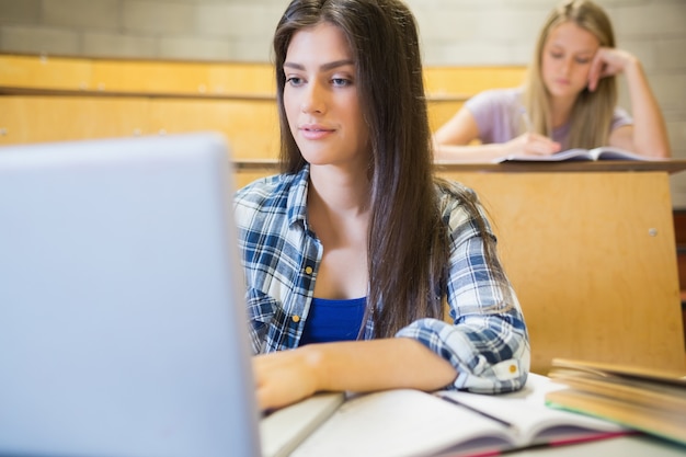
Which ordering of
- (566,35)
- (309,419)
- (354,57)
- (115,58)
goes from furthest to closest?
(115,58) → (566,35) → (354,57) → (309,419)

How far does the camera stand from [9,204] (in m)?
0.35

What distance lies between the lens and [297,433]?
467 mm

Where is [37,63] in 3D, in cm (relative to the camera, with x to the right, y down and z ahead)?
(-160, -87, 347)

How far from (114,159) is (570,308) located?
53.0 inches

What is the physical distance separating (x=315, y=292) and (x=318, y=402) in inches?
17.5

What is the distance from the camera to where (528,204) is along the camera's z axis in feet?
4.95

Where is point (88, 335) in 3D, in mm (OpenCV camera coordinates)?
(-135, 57, 351)

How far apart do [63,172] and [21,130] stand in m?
2.03

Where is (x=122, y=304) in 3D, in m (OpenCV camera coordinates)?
(-0.11, 0.04, 0.34)

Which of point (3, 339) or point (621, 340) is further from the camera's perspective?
point (621, 340)

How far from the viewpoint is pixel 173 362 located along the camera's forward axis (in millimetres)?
338

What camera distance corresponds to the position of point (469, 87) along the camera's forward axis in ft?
12.3

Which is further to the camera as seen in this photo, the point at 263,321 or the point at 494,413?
the point at 263,321

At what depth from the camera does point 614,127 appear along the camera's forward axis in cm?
215

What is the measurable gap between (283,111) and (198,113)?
4.72 ft

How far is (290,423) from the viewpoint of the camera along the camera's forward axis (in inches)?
19.3

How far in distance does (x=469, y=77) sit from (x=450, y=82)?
0.11 meters

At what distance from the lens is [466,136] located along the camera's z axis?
2.10 m

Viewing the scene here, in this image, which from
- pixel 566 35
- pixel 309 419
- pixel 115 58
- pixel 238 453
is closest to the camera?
pixel 238 453

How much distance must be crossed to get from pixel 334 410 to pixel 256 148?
2.14 metres

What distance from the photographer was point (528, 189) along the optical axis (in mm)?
1508

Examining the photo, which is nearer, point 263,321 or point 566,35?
point 263,321
